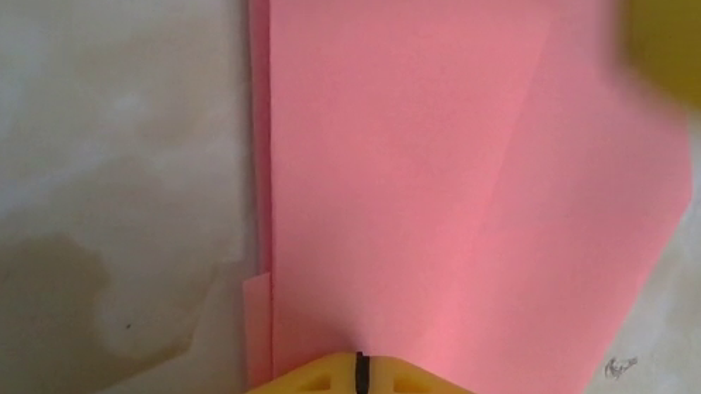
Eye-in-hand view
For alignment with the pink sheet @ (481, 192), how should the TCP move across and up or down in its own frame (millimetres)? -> 22 mm to the right, 25 mm up
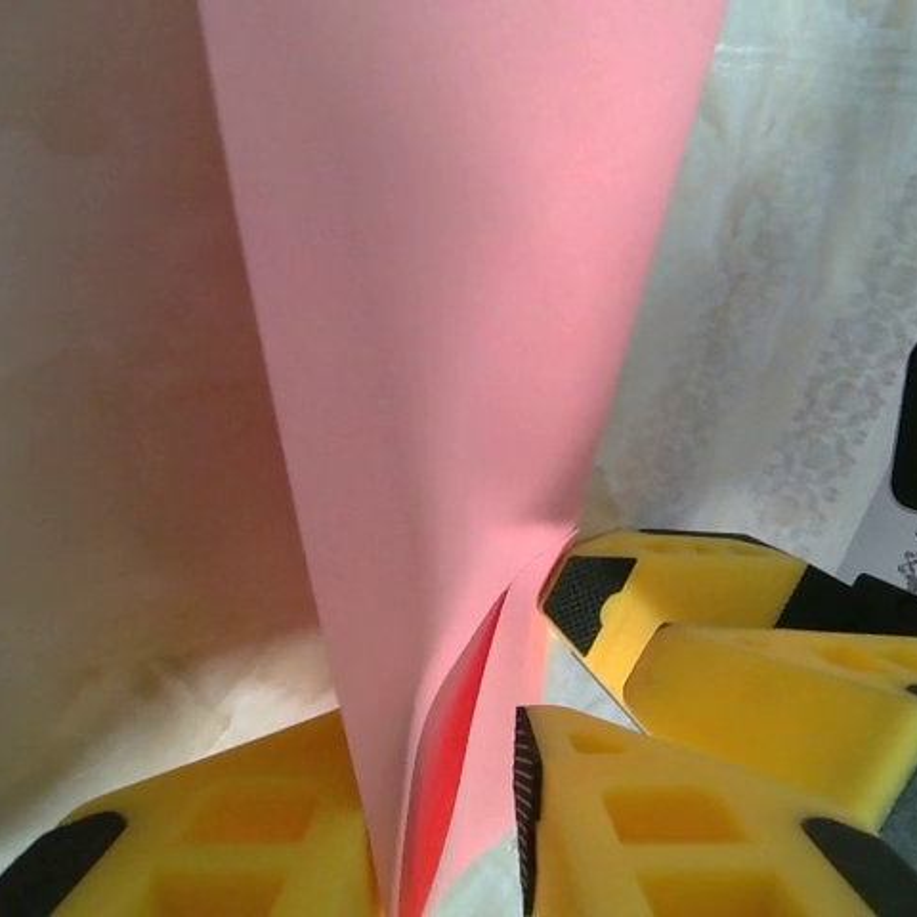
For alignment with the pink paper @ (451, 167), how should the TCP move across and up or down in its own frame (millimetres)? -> 2 mm to the left, 65 mm up
